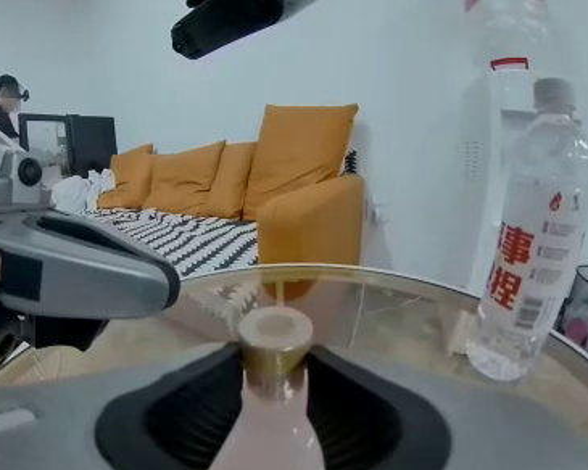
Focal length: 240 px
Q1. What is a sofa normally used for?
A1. Sitting or lounging on.

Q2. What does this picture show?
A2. A gripper holds a pinkish object with a gold top over a round glass table, with a bottle and a sofa nearby.

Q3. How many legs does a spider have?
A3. A spider has eight legs.

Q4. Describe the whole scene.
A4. A gripper with dark ribbed pads holds a pale pink item with a gold top near a round, see-through table. A clear plastic bottle with red lettering stands on the right, and another robotic-looking device reaches in from the left. Behind them are an orange sofa with a black and white patterned cover, a pale wall and a person at the far left.

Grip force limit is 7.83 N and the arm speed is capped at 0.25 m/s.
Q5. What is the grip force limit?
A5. 7.83 N

Q6. What's the as-the-crow-flies distance from the gold cap near (276, 343) to the orange sofa near (298, 164)? Don't use digits.
A6. Eight hundred sixty-six millimetres.

Q7. Determine whether the spot at (247, 256) is positioned at a distance of less than 900 millimetres from the camera.
A7. Yes.

Q8. Need to know if the gold cap near (276, 343) is further from the camera than the spot at (178, 123).
A8. No.

Q9. From the camera, how far is the spot at (377, 285)? Don't use digits.
A9. Three hundred seventy-three millimetres.

